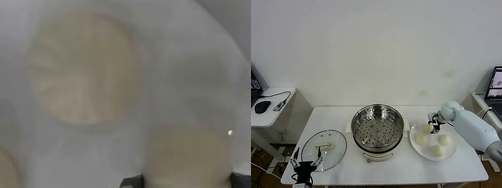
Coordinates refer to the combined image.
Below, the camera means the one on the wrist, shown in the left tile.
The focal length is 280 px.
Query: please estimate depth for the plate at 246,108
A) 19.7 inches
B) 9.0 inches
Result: B
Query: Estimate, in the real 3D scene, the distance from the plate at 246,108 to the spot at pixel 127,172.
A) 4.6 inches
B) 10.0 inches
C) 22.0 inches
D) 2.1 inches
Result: A
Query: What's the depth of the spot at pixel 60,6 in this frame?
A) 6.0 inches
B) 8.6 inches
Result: B
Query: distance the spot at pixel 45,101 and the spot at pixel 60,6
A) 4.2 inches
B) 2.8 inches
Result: B
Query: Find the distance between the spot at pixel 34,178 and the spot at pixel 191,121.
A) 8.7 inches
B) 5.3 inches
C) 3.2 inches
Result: B
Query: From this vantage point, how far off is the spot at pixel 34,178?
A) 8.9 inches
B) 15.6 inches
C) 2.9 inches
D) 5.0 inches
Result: A
